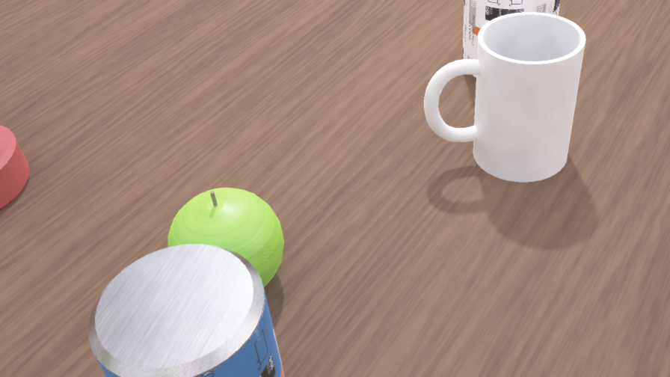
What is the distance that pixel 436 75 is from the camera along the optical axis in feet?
1.532

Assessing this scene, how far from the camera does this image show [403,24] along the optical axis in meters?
0.680

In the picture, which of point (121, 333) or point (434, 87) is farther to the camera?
point (434, 87)

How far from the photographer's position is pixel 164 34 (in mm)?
711

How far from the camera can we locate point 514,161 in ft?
1.582

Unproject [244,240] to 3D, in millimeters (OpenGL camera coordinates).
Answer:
(-51, -29, -396)

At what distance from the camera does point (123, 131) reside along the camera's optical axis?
0.586 metres

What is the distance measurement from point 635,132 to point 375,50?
0.240 metres

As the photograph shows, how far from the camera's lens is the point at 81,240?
0.489 meters

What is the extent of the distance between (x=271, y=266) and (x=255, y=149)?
15.9 cm

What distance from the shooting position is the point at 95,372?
403 mm

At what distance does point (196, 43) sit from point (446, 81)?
31.4 centimetres

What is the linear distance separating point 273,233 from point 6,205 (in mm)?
237

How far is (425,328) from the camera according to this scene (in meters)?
0.405

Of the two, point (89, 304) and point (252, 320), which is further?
point (89, 304)

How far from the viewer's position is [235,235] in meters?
0.395

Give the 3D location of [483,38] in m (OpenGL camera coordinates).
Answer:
(0.099, 0.100, -0.468)

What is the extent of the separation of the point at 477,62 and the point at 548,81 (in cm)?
4.9

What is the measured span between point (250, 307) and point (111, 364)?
0.190 ft

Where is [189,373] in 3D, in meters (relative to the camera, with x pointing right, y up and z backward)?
(-0.056, -0.071, -0.268)

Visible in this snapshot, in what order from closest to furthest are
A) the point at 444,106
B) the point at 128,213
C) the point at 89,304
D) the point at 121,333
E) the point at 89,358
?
the point at 121,333
the point at 89,358
the point at 89,304
the point at 128,213
the point at 444,106

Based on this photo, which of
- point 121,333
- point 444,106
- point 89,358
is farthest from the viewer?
point 444,106
